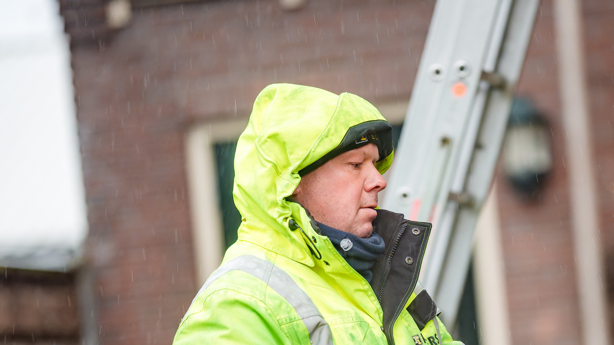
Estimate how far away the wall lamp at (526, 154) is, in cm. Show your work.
Opposite edges: (527, 97), (527, 200)
Physical span ≈ 30.1 cm
Span in pixels = 200 − 97 = 103 px
Focal length ≈ 3210 px
Distance from the camera = focal length × physical span / span in pixels = 3210 × 30.1 / 103 = 938.1 cm
